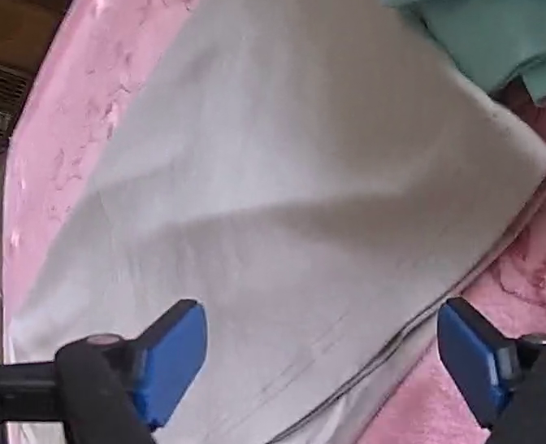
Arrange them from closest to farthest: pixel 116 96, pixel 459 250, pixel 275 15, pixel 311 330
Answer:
pixel 459 250 < pixel 311 330 < pixel 275 15 < pixel 116 96

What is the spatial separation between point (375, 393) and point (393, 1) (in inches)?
4.77

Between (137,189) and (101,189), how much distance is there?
0.218ft

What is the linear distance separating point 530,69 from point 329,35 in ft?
0.374

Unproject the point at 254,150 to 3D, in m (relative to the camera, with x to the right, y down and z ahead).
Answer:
(-0.008, -0.031, 0.263)

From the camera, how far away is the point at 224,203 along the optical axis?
275mm

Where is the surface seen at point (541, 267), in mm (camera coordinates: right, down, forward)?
(71, 13, 149)

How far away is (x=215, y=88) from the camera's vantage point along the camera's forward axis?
0.994 ft

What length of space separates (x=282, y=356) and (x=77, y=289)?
0.235 meters

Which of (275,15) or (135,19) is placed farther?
(135,19)

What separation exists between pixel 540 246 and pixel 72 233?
0.368m

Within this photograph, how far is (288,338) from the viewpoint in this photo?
0.221m

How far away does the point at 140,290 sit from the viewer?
0.328 m

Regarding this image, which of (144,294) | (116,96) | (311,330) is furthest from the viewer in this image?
(116,96)

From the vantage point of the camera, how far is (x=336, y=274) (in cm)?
21.0

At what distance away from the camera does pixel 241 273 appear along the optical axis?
10.02 inches

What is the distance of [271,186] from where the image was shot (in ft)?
0.817

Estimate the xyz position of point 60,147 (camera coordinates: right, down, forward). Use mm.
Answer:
(-202, -67, 547)

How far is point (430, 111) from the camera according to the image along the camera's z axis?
18.4cm

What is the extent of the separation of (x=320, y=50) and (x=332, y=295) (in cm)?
10.1

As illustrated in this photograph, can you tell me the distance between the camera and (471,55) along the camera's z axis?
153 mm

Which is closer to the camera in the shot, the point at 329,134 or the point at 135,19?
the point at 329,134

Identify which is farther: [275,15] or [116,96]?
[116,96]
